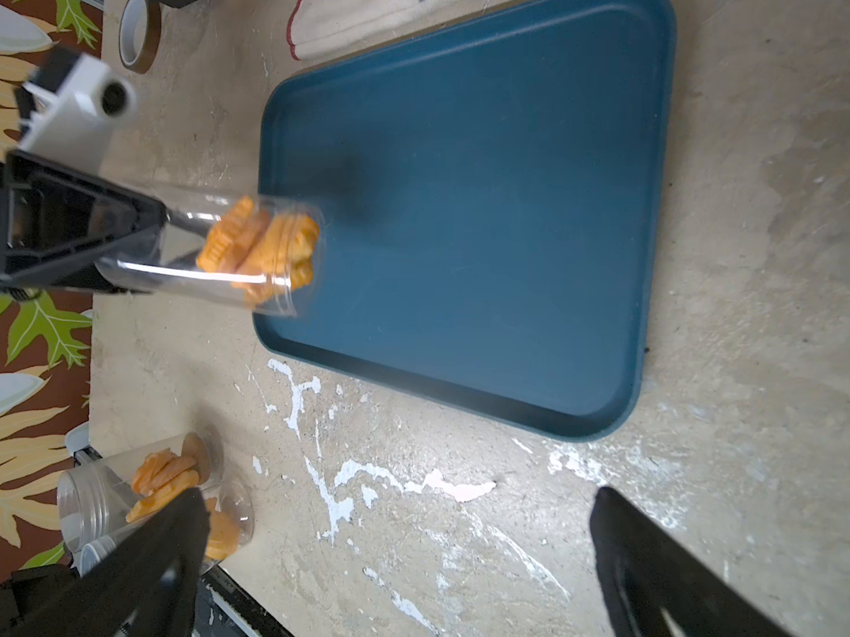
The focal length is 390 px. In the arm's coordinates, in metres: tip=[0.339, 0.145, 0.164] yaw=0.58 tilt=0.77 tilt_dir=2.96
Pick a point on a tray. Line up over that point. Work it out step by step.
Tray: at (473, 146)
Where the gripper would land: (552, 398)
Gap right in the picture ~ -0.045 m
Gap up in the picture ~ 0.142 m
Picture right, in the arm's axes = (cos(yaw), sin(yaw)) = (cos(0.58), sin(0.58)) = (0.836, 0.548)
Picture up, in the arm's axes = (-sin(yaw), cos(yaw)) = (-0.548, 0.836)
Move = gap right * picture right + gap up * picture up = -0.045 * (0.836, 0.548) + 0.142 * (-0.548, 0.836) = (-0.115, 0.094) m
New position = tip + move = (0.339, 0.145) + (-0.115, 0.094) = (0.224, 0.239) m
Length of the move = sqrt((-0.115)**2 + 0.094**2) = 0.149 m
Lined up already (within 0.02 m)? 0.149 >= 0.02, so no
